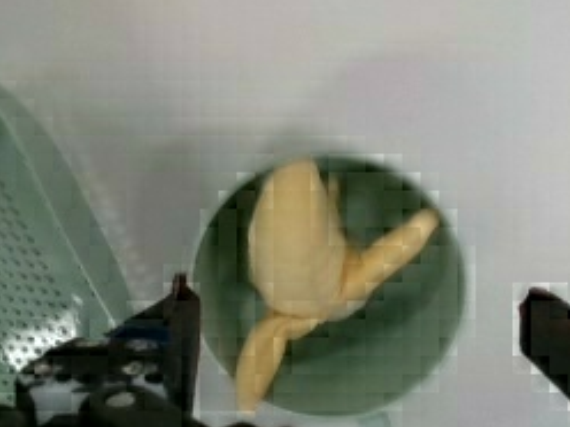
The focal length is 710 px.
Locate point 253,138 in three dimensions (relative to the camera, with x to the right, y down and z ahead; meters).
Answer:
(-0.016, -0.038, 0.362)

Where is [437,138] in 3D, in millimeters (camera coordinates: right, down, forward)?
(75, -37, 358)

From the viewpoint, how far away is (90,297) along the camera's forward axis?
0.352 meters

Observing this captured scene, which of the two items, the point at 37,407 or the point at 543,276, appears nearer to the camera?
the point at 37,407

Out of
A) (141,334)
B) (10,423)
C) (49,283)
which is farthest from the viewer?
(49,283)

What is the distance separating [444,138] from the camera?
35.8cm

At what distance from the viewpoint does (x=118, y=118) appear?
360mm

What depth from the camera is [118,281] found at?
359mm

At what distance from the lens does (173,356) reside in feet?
0.394

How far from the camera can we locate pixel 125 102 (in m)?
0.357

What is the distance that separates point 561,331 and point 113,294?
247mm

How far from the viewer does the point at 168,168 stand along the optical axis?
366 millimetres

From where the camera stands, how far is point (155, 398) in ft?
0.339

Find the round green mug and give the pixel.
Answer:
(412,363)

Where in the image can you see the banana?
[309,260]

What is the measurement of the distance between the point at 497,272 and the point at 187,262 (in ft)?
0.513

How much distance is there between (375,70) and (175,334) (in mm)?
252
